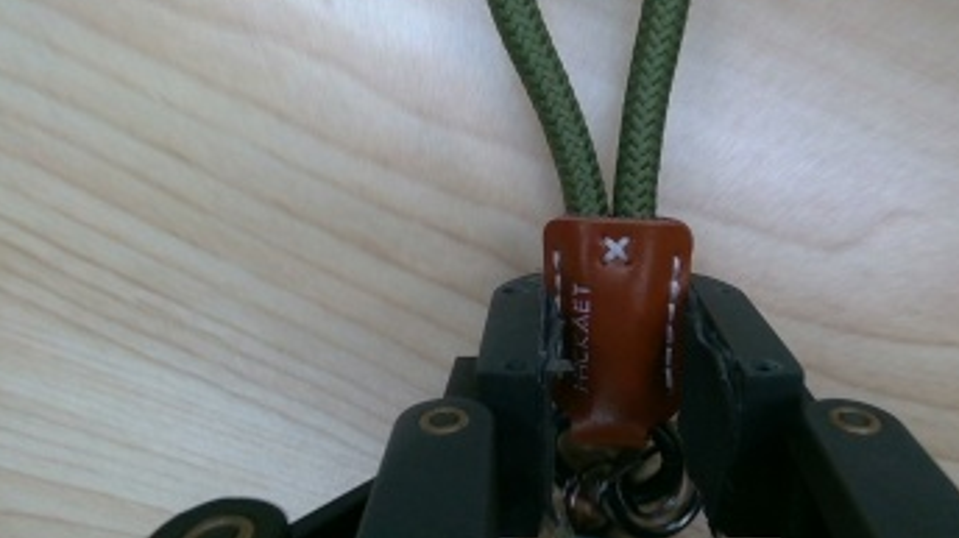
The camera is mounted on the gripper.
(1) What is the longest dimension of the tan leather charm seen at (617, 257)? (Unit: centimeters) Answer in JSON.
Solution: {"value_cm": 3.3}
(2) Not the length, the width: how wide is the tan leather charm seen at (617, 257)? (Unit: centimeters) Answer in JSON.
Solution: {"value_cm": 1.7}
